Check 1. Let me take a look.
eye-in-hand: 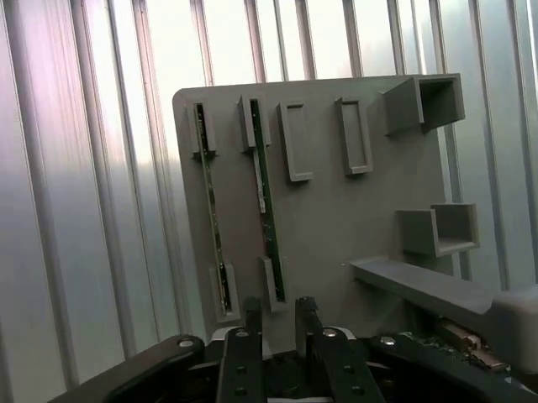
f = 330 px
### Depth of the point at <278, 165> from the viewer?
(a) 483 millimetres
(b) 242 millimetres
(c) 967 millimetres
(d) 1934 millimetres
b

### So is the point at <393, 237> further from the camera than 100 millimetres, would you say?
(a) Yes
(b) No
a

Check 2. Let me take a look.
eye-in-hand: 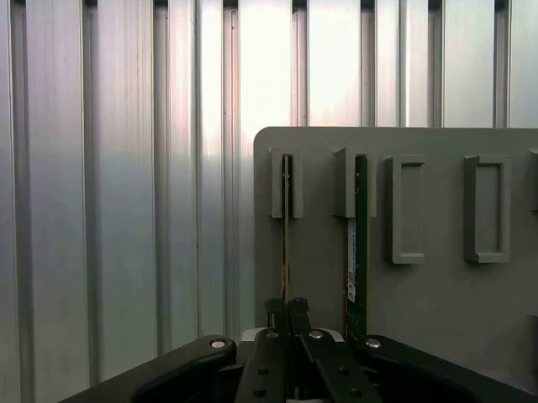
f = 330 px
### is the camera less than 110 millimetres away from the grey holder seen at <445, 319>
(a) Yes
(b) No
b

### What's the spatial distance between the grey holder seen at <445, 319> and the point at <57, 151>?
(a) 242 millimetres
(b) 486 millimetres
a

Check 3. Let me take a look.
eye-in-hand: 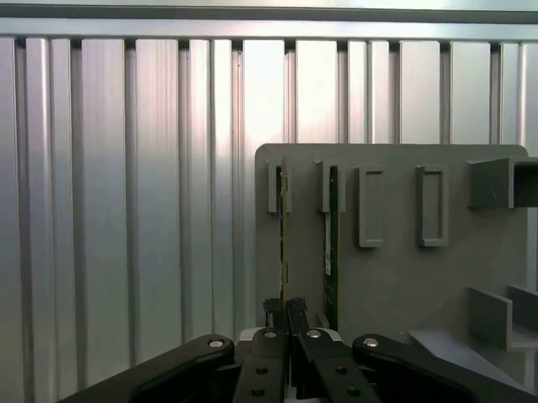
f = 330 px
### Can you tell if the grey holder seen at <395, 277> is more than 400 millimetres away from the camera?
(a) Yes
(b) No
b

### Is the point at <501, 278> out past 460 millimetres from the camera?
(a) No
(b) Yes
a

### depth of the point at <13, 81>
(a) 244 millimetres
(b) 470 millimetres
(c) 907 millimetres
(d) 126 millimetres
a

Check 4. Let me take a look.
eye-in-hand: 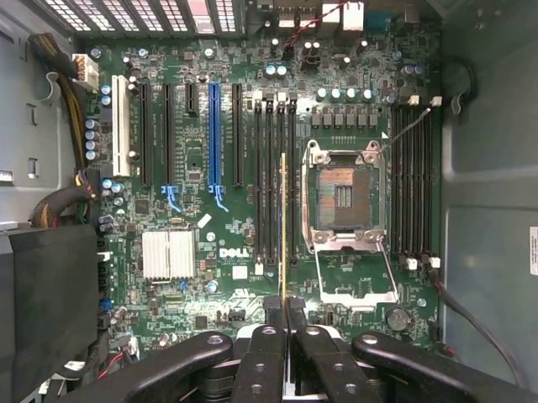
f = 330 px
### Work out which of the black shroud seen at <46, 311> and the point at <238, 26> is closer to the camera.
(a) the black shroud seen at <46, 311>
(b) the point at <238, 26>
a

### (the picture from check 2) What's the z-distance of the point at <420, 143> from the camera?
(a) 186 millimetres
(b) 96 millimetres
a

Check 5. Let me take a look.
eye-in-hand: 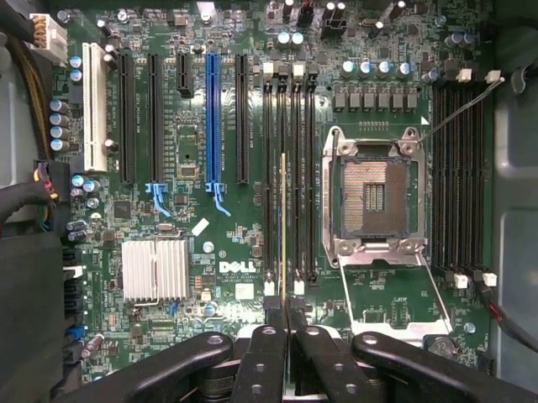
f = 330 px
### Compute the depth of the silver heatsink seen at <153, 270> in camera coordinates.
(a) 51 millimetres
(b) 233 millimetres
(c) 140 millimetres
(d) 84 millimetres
b

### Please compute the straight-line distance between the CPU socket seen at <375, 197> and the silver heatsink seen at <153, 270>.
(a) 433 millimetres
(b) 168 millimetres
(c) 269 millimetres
b

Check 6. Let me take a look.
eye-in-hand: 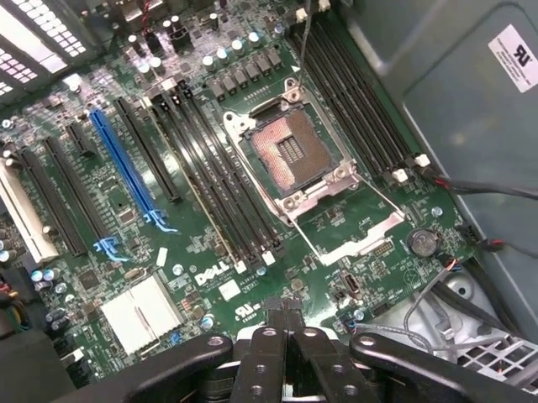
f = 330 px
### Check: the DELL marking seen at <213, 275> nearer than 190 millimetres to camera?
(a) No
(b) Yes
a

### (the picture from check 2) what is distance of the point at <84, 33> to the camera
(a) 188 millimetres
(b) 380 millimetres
a

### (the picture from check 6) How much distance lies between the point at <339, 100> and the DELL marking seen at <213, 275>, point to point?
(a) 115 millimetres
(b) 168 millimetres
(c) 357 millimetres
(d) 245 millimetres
b

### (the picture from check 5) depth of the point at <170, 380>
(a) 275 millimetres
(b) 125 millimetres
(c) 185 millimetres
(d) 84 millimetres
d

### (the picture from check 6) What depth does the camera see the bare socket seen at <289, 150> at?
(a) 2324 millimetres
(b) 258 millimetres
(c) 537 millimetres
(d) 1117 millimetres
b

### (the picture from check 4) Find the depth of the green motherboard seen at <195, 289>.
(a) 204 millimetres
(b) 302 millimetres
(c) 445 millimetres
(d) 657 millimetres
b

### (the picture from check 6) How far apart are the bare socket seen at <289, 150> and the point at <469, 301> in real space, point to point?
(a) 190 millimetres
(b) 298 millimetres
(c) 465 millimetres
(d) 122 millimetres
a

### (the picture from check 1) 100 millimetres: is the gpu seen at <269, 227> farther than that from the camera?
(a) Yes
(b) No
a

